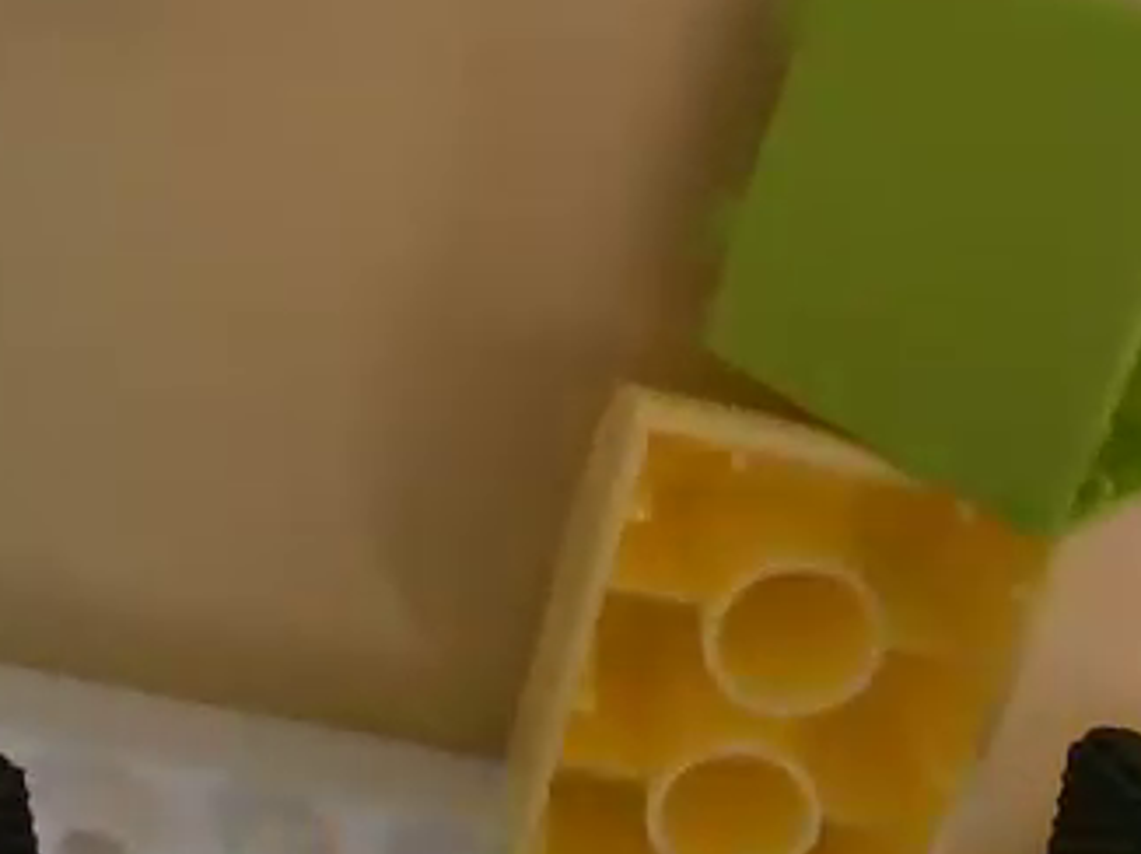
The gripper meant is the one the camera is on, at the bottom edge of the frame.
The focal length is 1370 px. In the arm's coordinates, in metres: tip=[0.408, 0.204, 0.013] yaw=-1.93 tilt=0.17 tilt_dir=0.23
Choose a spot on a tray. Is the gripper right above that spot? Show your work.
Tray: pixel (264, 106)
Going straight down, the gripper lands at: (560, 710)
Gap right in the image ≈ -0.025 m
Gap up in the image ≈ 0.045 m
Image right, in the arm's axes = (cos(yaw), sin(yaw)) = (cos(-1.93), sin(-1.93)) = (-0.352, -0.936)
Image up, in the arm's axes = (-sin(yaw), cos(yaw)) = (0.936, -0.352)
Move = gap right · image right + gap up · image up = -0.025 · (-0.352, -0.936) + 0.045 · (0.936, -0.352) = (0.051, 0.008) m
Goal = tip + move = (0.408, 0.204) + (0.051, 0.008) = (0.459, 0.212) m
Length of the move = √(0.051² + 0.008²) = 0.052 m
Lined up (within 0.02 m)? 0.052 ≥ 0.02, so no
